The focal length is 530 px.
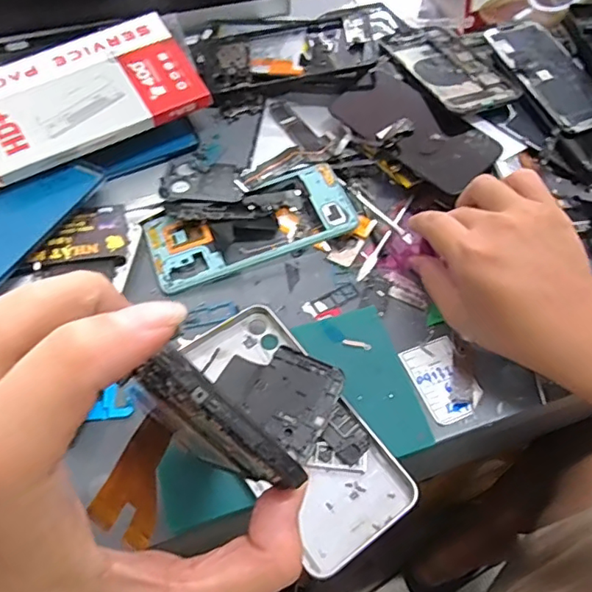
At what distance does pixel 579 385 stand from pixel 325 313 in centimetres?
17.6

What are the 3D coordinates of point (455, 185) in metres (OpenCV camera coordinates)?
(0.127, -0.087, 0.415)

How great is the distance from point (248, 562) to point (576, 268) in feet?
0.84

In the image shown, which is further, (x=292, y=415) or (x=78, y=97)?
(x=78, y=97)

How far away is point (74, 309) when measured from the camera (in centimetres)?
15.5

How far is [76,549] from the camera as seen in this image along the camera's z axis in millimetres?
137

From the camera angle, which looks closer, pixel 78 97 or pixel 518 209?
pixel 518 209

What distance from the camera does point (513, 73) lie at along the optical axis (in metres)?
0.47

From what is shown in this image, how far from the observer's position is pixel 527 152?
44.3 centimetres

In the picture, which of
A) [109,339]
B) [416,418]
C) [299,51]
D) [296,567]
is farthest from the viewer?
[299,51]

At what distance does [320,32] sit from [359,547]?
17.78 inches

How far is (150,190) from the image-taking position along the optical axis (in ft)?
1.48

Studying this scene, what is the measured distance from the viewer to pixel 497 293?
31.3 centimetres

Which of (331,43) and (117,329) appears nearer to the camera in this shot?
(117,329)

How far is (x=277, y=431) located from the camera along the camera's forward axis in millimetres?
319

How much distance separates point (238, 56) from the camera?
0.51 meters

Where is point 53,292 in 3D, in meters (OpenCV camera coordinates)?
(-0.068, -0.001, 0.154)

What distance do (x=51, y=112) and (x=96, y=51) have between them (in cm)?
6.9

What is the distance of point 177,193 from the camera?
449 mm

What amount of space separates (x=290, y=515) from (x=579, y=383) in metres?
0.21

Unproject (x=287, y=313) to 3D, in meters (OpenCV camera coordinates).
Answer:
(-0.006, 0.014, 0.395)

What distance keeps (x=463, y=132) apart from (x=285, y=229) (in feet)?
0.58

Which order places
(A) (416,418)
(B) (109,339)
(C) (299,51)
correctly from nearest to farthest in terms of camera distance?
1. (B) (109,339)
2. (A) (416,418)
3. (C) (299,51)
